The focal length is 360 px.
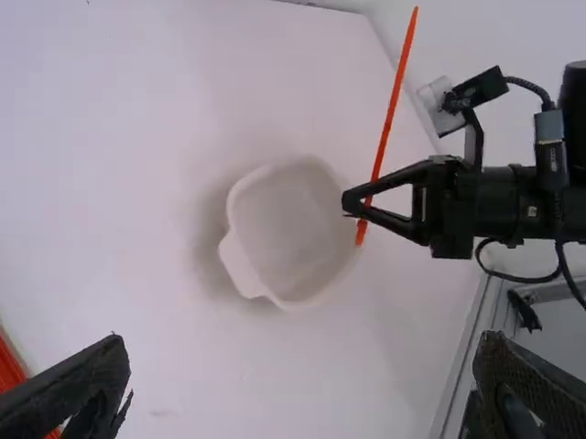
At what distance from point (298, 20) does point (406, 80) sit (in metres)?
0.367

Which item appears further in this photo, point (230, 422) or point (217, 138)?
point (217, 138)

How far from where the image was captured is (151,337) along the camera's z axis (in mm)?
276

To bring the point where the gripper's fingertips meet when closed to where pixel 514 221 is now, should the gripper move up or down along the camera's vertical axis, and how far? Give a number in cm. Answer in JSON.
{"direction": "up", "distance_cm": 3.5}

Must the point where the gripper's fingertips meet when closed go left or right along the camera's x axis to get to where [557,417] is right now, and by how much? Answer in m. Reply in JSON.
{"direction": "right", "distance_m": 0.047}

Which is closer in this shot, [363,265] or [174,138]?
[174,138]

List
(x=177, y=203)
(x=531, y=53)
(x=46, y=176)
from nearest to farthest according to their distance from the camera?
1. (x=46, y=176)
2. (x=177, y=203)
3. (x=531, y=53)

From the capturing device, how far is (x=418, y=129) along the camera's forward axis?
843 millimetres

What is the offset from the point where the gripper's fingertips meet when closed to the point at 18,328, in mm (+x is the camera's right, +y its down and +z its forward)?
(-177, 32, 127)

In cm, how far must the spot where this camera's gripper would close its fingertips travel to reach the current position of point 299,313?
30.4

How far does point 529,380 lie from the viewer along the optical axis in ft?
0.236

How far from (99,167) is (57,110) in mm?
54

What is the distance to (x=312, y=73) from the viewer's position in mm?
579

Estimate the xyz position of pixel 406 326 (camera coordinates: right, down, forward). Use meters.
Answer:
(0.159, 0.156, 0.535)

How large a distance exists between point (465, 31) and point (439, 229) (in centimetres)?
69.1

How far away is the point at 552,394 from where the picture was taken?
0.066 metres

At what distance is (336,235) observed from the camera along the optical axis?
462 mm

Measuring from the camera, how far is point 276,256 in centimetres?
39.2

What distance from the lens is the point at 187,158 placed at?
1.160 feet

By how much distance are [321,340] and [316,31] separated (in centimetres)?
53.1

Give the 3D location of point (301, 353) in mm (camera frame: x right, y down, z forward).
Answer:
(1, 137, 375)

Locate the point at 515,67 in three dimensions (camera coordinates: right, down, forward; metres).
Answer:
(0.448, -0.325, 0.738)

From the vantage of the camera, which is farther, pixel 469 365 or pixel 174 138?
pixel 469 365

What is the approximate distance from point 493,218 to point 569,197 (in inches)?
2.06

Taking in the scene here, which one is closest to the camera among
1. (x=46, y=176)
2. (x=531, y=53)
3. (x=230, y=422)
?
(x=46, y=176)

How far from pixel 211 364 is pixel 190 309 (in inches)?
1.96

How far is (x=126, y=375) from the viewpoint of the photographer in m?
0.094
